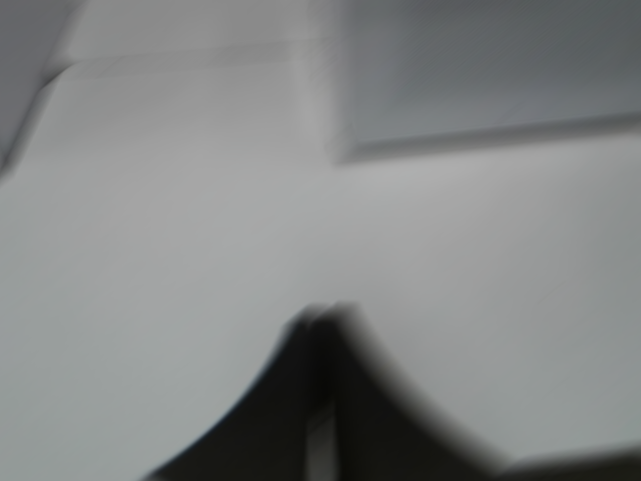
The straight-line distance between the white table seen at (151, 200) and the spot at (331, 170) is 19.0 centimetres.
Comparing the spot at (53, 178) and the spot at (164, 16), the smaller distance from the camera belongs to the spot at (53, 178).
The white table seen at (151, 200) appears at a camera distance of 51.4 centimetres.
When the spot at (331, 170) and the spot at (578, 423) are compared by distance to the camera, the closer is the spot at (578, 423).
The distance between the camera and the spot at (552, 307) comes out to 41.2 centimetres.
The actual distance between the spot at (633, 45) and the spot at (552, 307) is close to 26.8 centimetres.
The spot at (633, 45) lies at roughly 47.5 centimetres from the camera.
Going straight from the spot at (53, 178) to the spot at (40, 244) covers 9.4 centimetres.
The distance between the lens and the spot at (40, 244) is 48.0 centimetres.
